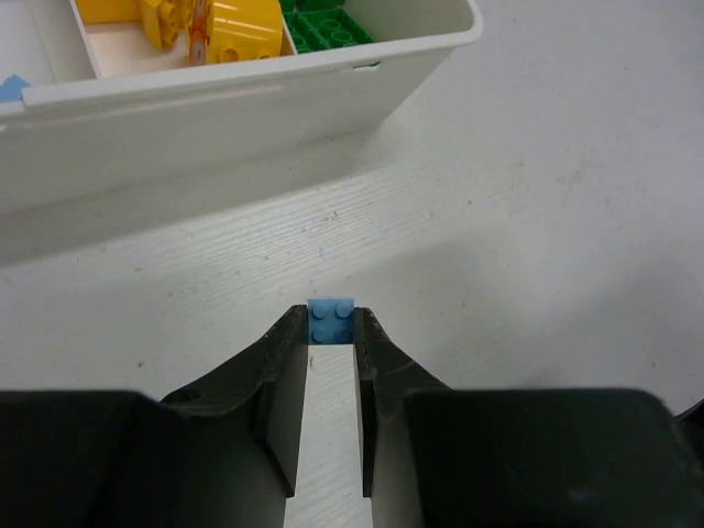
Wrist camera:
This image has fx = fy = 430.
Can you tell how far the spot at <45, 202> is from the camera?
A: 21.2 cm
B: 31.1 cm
A
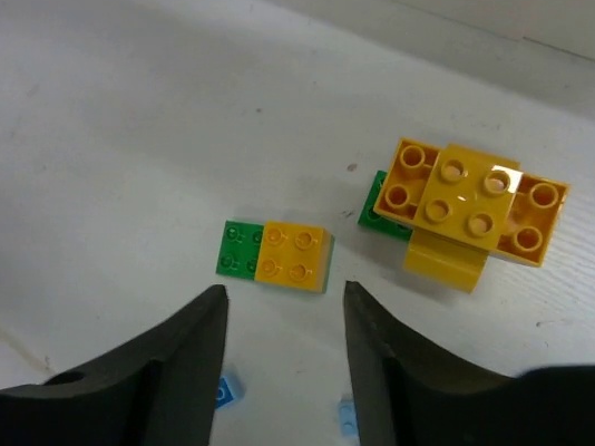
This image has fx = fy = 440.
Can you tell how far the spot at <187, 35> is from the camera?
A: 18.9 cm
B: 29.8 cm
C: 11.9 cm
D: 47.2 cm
B
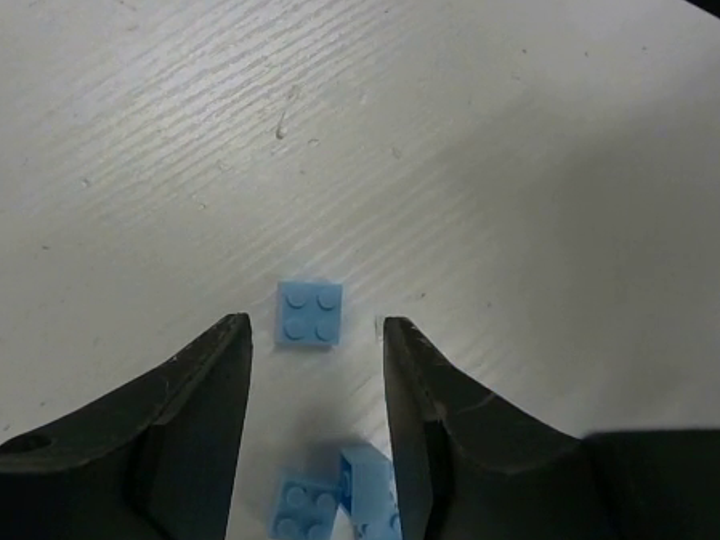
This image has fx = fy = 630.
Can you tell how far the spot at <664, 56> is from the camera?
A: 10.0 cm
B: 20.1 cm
B
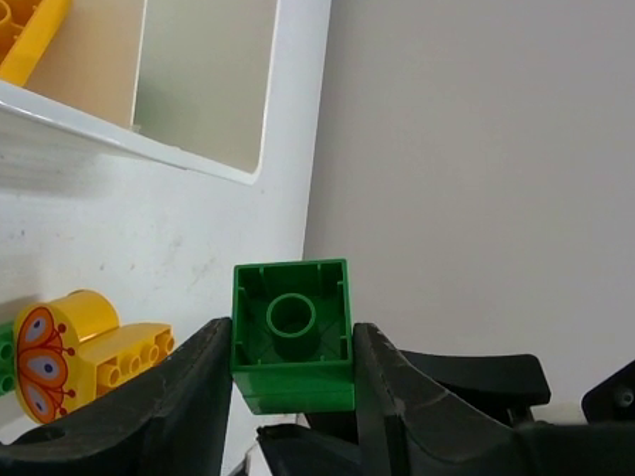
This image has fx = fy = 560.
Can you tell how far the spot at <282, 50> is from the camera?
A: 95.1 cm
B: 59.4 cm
B
